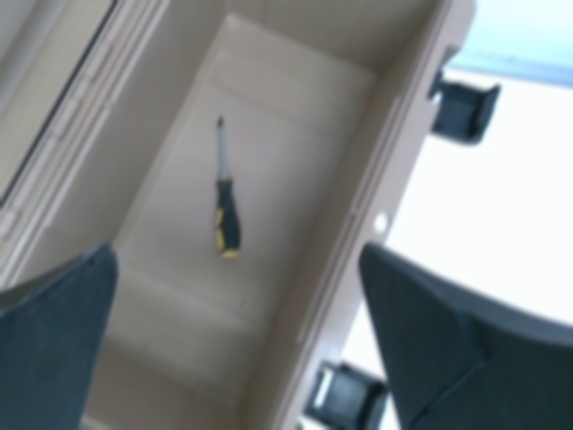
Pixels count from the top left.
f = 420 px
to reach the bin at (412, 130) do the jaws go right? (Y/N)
Y
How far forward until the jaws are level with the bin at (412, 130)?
15.6cm forward.
